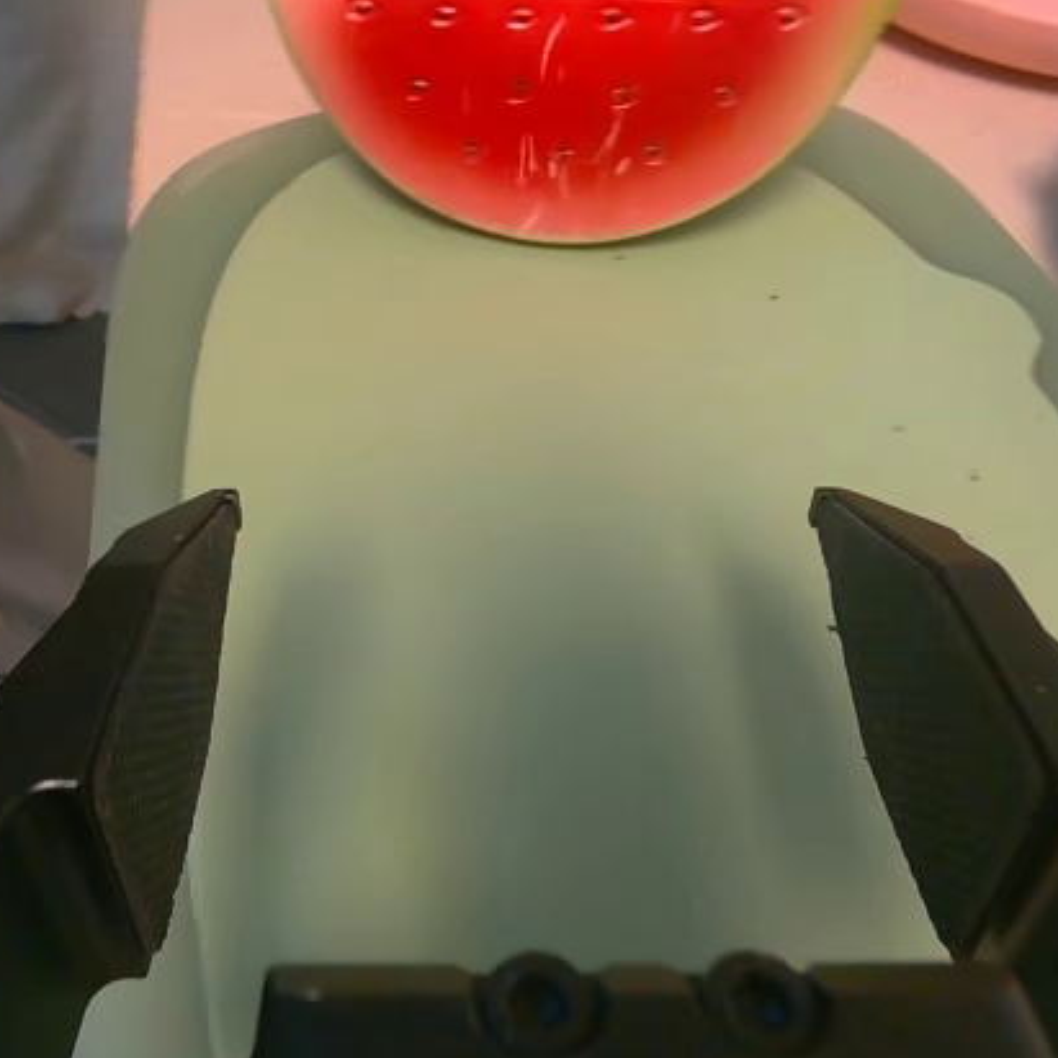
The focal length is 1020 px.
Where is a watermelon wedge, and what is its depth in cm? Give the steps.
Position in the image: (544, 99)
Endpoints: (318, 96), (833, 103)
Size in pixels = √((833 − 318)² + (103 − 96)²) = 515 px
Actual size ≈ 11.5 cm
Distance = focal length × actual size / size in pixels = 1020 × 11.5 / 515 = 22.8 cm
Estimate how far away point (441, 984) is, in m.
0.064
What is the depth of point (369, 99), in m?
0.229
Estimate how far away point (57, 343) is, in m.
1.229
